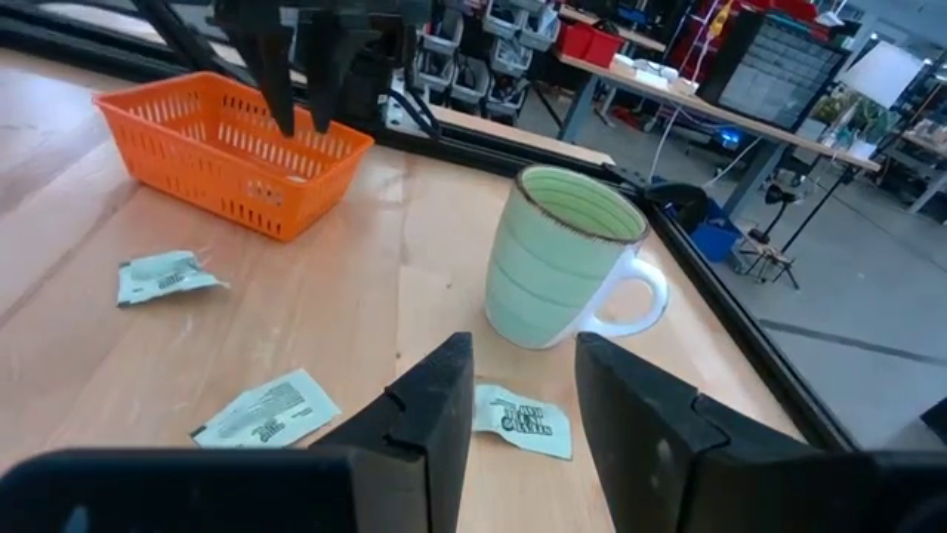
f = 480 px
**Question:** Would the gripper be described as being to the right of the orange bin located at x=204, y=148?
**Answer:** Yep.

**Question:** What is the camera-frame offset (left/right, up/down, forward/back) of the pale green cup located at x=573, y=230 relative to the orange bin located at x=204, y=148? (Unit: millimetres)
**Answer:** 225 right, 55 down, 40 back

